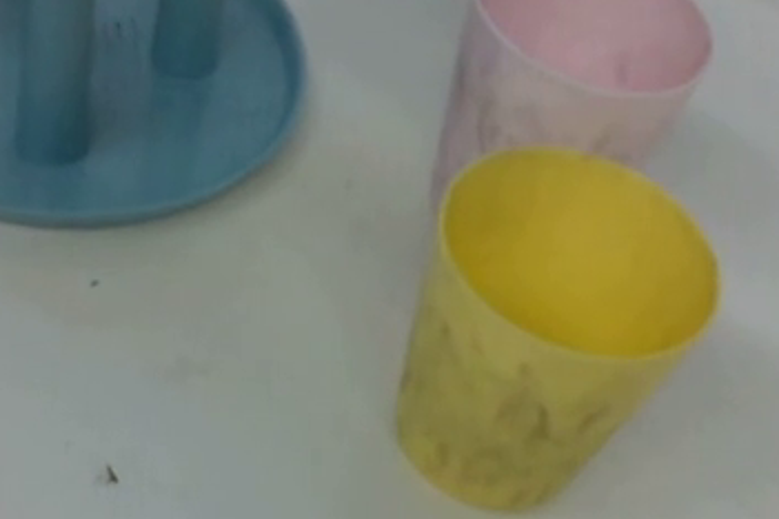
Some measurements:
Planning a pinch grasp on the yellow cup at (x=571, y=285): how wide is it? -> I'd put it at 67 mm.
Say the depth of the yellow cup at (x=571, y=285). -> I'd say 398 mm.
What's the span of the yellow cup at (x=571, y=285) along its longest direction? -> Best guess, 102 mm.
